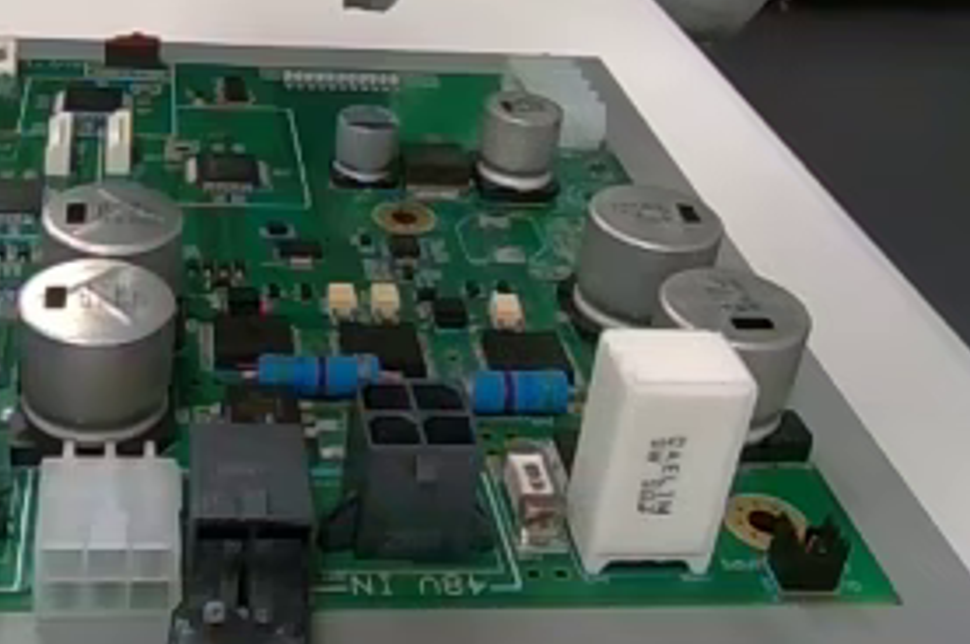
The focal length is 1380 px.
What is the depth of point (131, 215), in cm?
17.2
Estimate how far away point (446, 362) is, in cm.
17.7
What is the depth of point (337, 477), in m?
0.157
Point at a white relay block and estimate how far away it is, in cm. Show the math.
Pixel: (660, 442)
Edge pixels: (638, 557), (684, 334)
Apparent span = sqrt((684 - 638)^2 + (557 - 334)^2) = 228 px
Real span: about 2.5 cm
Distance from the camera = focal length * real span / apparent span = 1380 * 2.5 / 228 = 15.1 cm
